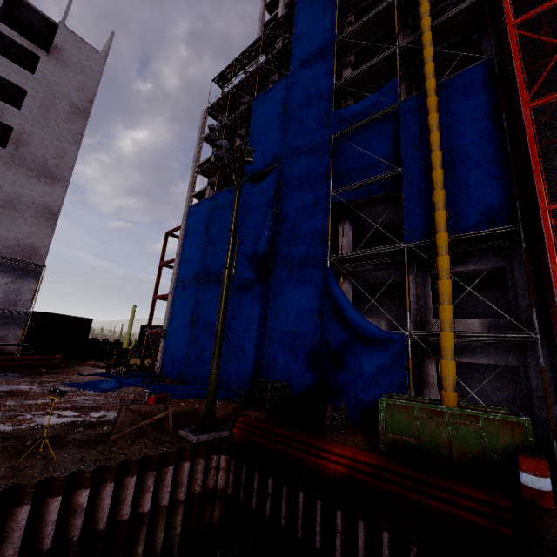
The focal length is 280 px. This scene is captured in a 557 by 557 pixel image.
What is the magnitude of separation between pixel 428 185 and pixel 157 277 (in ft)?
95.9

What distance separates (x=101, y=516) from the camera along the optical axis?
20.4 ft

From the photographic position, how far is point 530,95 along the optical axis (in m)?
9.93

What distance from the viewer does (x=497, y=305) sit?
14664 millimetres

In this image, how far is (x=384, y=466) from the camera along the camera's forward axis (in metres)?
5.93

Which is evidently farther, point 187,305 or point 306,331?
point 187,305

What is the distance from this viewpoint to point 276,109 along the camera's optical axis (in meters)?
21.9

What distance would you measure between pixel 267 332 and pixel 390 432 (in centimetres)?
930

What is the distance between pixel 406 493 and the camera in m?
5.41

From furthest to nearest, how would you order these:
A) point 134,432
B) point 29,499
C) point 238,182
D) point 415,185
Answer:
point 415,185, point 238,182, point 134,432, point 29,499

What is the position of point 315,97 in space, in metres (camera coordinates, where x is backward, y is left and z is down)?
(-19.14, -2.54, -12.47)

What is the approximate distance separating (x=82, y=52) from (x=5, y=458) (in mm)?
38092

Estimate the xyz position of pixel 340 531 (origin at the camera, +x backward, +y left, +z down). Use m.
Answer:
(-5.89, -1.32, 5.35)

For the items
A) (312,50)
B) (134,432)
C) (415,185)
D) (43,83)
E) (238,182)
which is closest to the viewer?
(134,432)

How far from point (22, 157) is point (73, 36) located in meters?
14.8

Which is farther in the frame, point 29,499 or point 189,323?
point 189,323

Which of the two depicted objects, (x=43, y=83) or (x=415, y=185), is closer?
(x=415, y=185)

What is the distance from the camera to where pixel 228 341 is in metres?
18.9

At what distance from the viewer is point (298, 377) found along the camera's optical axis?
1461cm

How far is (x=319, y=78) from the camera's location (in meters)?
19.3

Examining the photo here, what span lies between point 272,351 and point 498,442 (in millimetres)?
10724

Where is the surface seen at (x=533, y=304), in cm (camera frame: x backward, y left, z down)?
(-938, -858, 86)

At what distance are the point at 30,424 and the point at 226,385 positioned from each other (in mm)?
10359
